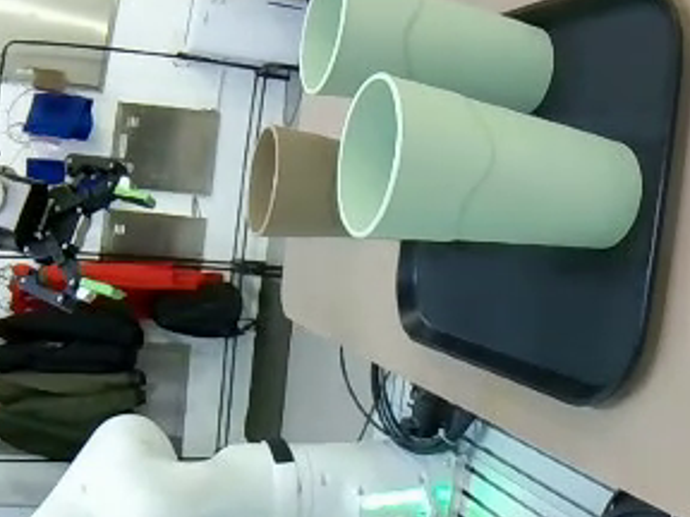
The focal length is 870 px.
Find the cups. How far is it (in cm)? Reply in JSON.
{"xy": [492, 171], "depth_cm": 43.4}
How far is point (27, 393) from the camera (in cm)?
381.1
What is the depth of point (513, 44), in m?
0.552
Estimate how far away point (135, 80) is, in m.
3.919
